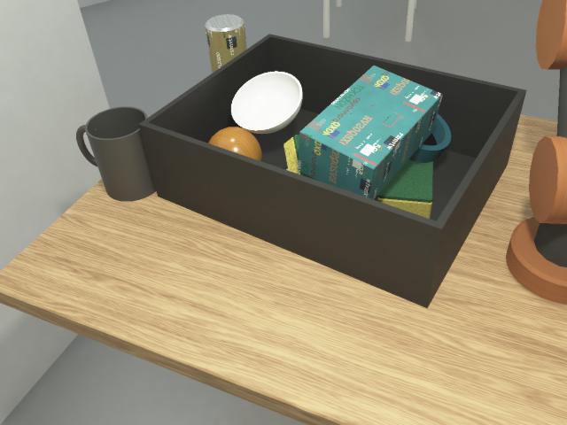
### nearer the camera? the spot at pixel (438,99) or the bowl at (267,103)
the spot at pixel (438,99)

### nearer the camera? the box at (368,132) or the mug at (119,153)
the box

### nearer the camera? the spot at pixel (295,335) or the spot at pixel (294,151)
the spot at pixel (295,335)

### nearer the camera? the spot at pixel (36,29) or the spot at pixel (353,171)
the spot at pixel (353,171)

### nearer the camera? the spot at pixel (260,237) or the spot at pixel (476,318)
the spot at pixel (476,318)

